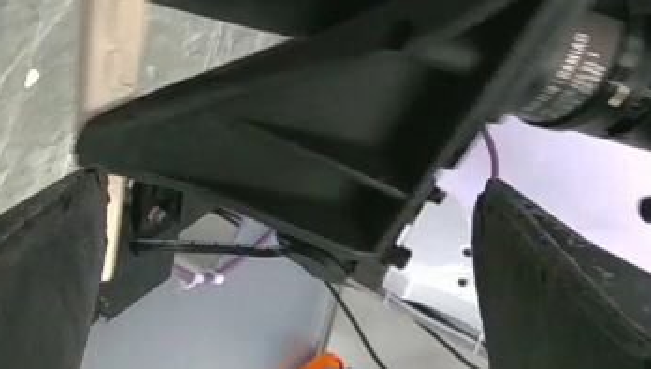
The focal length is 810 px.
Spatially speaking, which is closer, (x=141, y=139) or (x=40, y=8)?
(x=141, y=139)

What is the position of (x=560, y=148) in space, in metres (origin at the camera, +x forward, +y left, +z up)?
(0.761, -0.221, 0.035)

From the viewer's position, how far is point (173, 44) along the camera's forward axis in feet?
1.535

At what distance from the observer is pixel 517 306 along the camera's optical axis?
11.6 centimetres

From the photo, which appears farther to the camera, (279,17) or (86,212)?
(279,17)

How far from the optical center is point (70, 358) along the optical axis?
0.434 feet

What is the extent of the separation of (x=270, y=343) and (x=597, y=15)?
27.18 inches

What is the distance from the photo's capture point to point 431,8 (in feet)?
0.567

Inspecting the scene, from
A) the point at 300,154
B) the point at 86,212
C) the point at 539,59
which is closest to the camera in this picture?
the point at 86,212

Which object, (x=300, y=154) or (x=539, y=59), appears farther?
(x=300, y=154)

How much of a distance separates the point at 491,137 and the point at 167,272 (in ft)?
1.185

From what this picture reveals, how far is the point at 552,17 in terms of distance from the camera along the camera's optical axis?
167 millimetres

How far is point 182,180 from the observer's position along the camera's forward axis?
0.664 feet

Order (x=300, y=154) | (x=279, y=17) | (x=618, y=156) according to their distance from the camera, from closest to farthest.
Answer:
(x=300, y=154) < (x=279, y=17) < (x=618, y=156)

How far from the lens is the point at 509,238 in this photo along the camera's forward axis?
4.76 inches

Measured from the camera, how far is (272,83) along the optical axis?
18.4cm

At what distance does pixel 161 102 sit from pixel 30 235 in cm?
8.0

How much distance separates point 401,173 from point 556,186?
2.009 feet

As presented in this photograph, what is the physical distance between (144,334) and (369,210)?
1.395 ft

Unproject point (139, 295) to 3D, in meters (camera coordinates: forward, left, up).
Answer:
(0.557, 0.126, -0.073)

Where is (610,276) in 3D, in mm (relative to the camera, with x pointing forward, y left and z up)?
(98, -34, -11)

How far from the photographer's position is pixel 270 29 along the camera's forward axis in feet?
0.889

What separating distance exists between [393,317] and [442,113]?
30.80 inches
